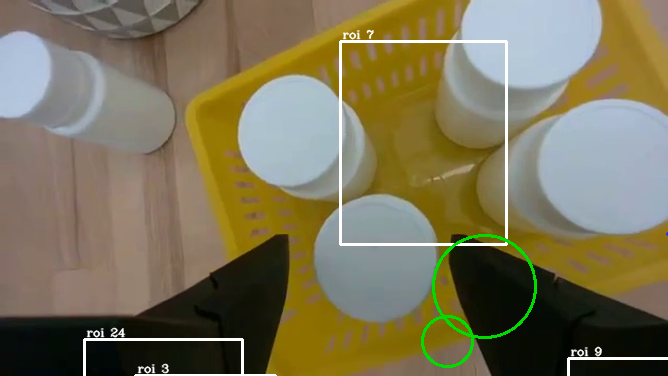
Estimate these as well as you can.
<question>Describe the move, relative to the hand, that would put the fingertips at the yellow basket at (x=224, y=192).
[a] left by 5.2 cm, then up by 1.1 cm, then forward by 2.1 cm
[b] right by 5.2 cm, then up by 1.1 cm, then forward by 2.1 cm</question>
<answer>a</answer>
